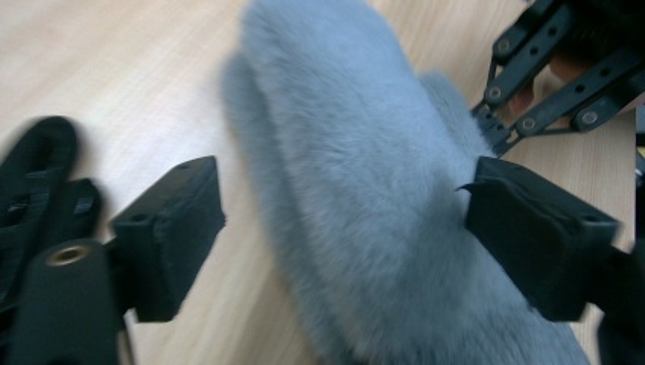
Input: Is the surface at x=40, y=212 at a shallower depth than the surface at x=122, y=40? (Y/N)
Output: Y
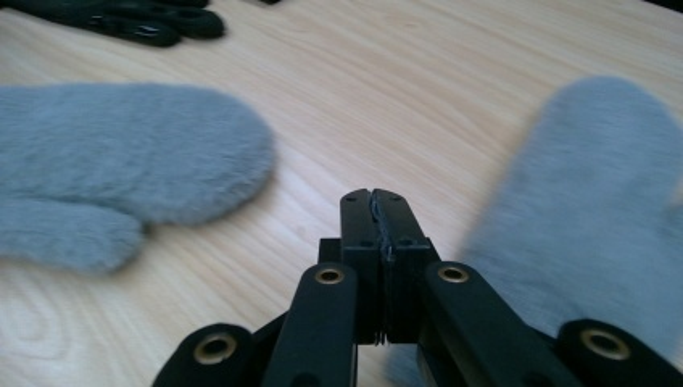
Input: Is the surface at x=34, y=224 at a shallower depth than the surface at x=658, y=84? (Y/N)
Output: Y
